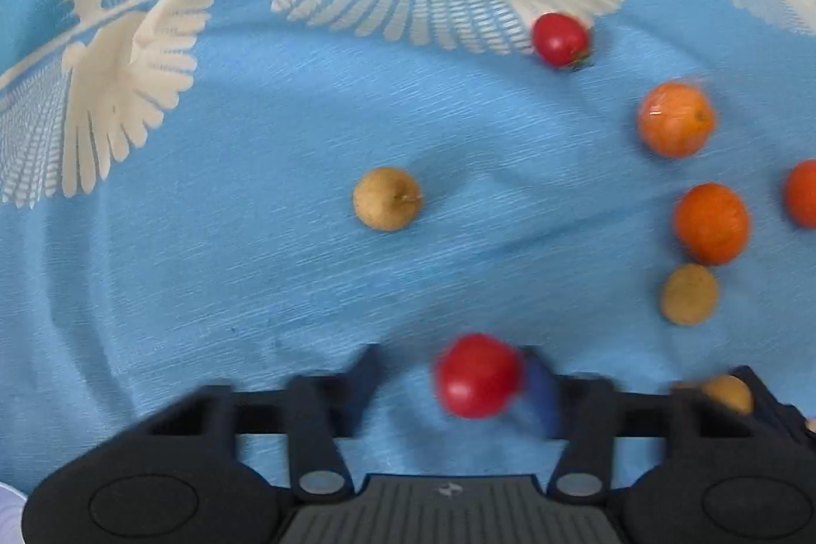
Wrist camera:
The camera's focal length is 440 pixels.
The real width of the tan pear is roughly 2.6 centimetres.
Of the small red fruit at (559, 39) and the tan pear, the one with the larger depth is the small red fruit.
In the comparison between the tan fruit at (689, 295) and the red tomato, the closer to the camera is the red tomato.
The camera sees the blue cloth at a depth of 16.8 centimetres.
